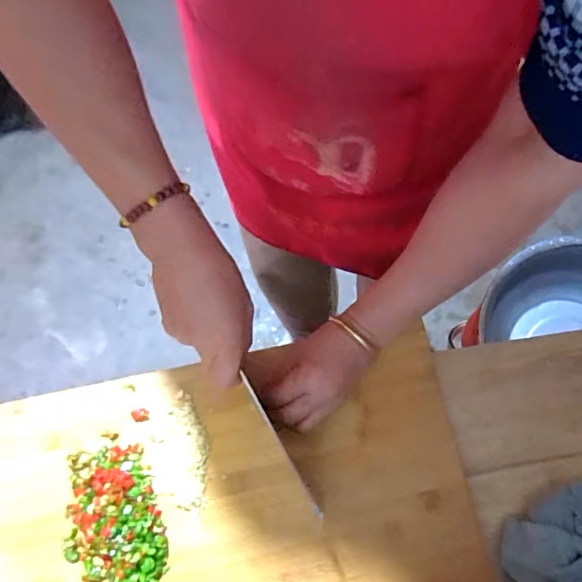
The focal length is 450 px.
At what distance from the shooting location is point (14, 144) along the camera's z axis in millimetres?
1799

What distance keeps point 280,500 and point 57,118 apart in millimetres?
342

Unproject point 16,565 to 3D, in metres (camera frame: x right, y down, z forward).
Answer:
(-0.251, 0.260, 0.428)

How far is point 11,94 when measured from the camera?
1.906m

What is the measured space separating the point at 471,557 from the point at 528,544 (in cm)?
5.4

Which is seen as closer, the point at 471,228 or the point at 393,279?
the point at 471,228

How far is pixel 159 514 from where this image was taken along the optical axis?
0.427 meters

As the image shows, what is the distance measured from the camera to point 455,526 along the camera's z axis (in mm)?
379

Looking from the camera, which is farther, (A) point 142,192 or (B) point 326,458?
(B) point 326,458

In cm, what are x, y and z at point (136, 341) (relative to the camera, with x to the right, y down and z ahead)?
(-46.5, 18.3, 152.9)

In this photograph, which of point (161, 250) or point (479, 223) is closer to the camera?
point (479, 223)

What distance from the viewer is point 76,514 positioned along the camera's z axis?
1.422 ft

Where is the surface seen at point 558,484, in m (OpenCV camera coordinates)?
(0.267, 0.191, 0.385)

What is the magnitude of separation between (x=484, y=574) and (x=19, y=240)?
164.3 cm

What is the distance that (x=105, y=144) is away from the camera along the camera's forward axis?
0.373 metres

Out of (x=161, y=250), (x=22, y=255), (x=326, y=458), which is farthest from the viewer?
(x=22, y=255)

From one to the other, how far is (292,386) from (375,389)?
0.341 feet

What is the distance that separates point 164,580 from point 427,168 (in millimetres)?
506

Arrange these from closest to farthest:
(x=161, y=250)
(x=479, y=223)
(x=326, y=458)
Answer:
(x=479, y=223) → (x=161, y=250) → (x=326, y=458)

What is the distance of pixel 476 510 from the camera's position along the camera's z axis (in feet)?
1.268

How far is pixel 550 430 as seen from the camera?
1.394 feet

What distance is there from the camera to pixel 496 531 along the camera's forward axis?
37.5 cm

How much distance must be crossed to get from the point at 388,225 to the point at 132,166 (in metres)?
0.367
